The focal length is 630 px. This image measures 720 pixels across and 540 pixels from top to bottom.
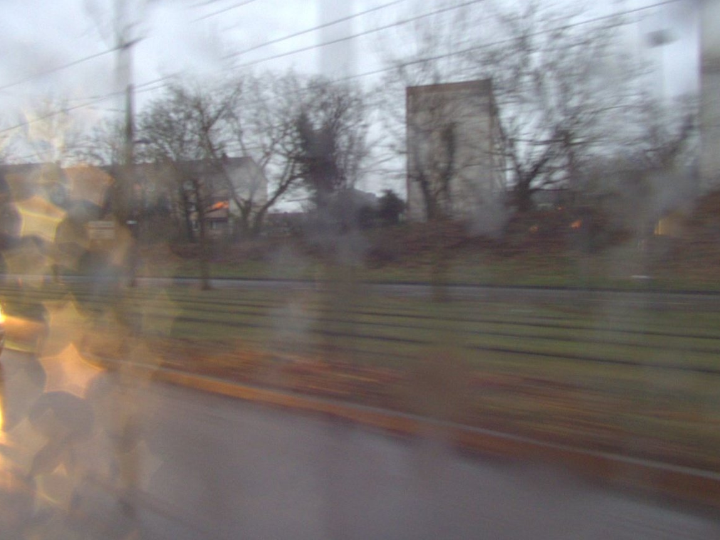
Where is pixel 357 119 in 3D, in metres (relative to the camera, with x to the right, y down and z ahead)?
(-0.18, -8.48, 35.98)

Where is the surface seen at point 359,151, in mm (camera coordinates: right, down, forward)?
(-53, -6157, 33291)

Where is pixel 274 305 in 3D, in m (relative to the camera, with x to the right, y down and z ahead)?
(-2.29, 0.90, 16.51)

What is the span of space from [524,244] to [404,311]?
46.5 ft

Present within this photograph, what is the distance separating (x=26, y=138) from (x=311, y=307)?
20.6 metres

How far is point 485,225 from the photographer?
30600 millimetres

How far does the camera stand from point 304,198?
4004 cm

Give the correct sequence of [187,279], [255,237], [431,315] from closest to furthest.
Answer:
[431,315], [187,279], [255,237]

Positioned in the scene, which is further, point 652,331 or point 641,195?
point 641,195

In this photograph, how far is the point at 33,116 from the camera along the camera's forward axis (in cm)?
2765

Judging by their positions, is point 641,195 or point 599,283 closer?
point 599,283

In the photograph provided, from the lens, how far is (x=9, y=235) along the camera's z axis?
57850 millimetres

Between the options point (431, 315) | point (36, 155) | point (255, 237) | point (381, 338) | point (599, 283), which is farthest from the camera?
point (255, 237)

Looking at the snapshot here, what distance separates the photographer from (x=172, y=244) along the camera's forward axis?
46395 millimetres

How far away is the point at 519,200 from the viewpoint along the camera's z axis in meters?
31.3

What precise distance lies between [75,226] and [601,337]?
178 feet

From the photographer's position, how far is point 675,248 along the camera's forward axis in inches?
943

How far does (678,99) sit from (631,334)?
19.8m

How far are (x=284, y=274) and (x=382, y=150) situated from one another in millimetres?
10962

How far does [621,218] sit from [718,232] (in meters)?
3.94

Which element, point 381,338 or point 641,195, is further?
point 641,195

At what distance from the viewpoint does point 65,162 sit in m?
28.6

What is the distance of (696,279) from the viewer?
70.2 feet
